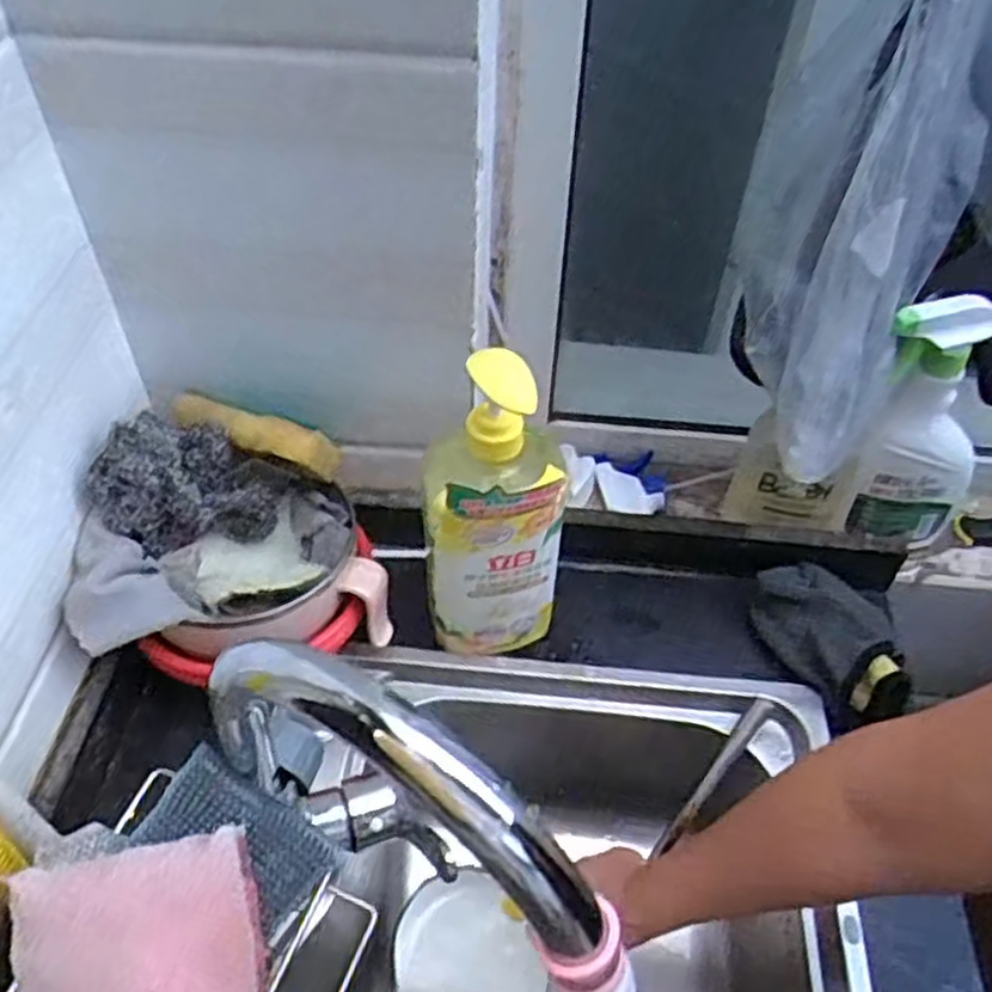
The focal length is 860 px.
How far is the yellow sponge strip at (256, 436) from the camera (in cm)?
60.1
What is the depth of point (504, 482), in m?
0.559
